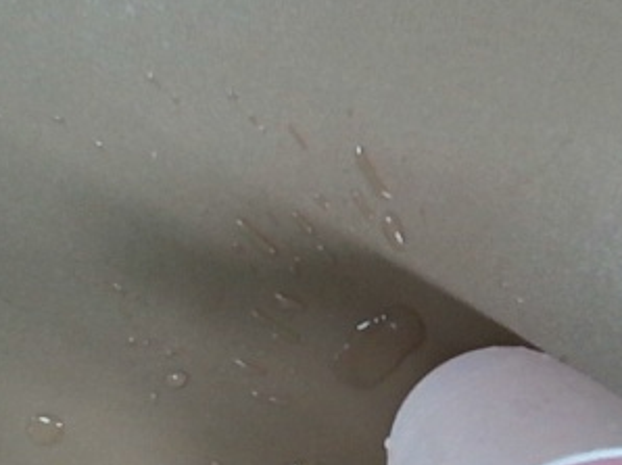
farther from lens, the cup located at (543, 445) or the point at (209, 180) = The point at (209, 180).
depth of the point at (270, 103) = 194 mm.
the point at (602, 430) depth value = 137 mm.
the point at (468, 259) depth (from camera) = 202 mm.
